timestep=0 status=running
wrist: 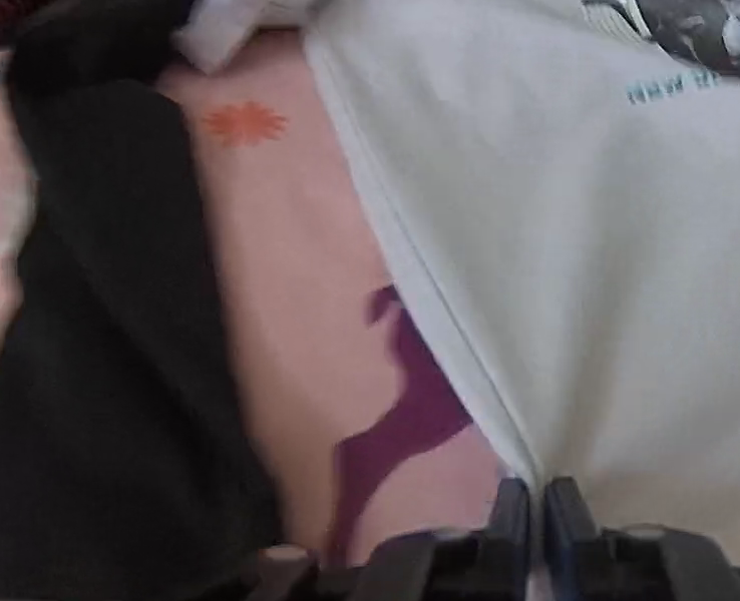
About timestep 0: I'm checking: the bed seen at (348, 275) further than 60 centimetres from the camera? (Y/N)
N
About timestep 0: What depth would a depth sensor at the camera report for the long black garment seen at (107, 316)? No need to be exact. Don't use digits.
twenty-two centimetres
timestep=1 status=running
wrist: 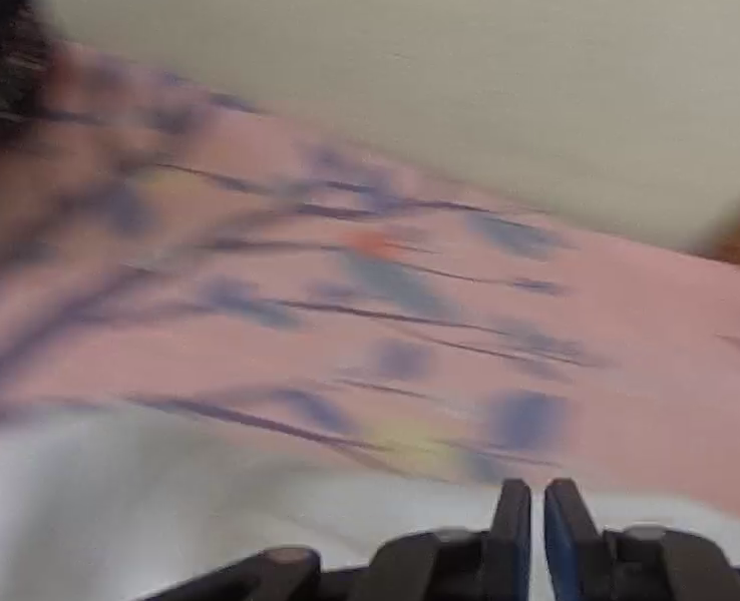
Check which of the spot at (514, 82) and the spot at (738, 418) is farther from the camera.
the spot at (514, 82)
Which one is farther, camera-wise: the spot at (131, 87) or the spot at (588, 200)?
the spot at (588, 200)
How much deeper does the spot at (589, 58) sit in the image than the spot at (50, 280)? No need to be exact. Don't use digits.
fifteen centimetres
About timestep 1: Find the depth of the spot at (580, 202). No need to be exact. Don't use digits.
forty-nine centimetres
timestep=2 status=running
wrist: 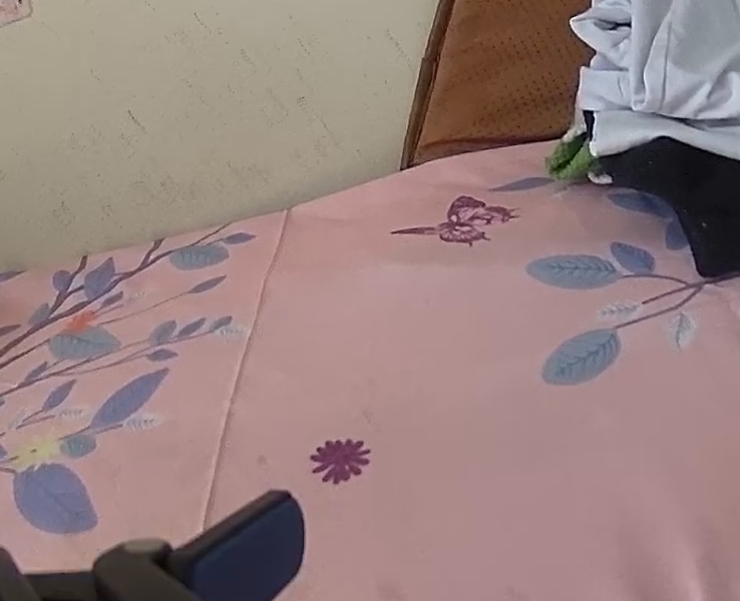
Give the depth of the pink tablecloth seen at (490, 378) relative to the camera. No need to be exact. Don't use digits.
thirty-three centimetres
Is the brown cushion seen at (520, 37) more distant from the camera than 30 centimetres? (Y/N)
Y
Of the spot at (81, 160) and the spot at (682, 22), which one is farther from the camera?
the spot at (81, 160)
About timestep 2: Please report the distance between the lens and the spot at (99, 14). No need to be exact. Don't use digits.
fifty centimetres
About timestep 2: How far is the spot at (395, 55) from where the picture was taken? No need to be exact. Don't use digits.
fifty-two centimetres
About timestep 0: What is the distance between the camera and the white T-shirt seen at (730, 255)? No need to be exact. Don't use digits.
twenty-three centimetres
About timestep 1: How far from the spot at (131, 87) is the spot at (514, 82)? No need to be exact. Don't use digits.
twenty-four centimetres
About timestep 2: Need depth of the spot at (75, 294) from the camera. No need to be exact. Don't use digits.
fifty-four centimetres
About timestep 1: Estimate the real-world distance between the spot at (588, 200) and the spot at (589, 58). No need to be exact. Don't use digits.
ten centimetres
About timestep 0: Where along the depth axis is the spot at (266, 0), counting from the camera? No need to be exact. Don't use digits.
thirty-two centimetres
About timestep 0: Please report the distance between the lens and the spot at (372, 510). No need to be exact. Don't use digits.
twenty centimetres
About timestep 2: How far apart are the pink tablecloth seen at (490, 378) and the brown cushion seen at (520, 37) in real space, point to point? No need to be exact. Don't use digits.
twenty-nine centimetres
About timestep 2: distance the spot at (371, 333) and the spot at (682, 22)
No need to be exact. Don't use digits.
twenty-four centimetres
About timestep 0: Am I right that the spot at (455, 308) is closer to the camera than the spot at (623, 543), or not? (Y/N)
N
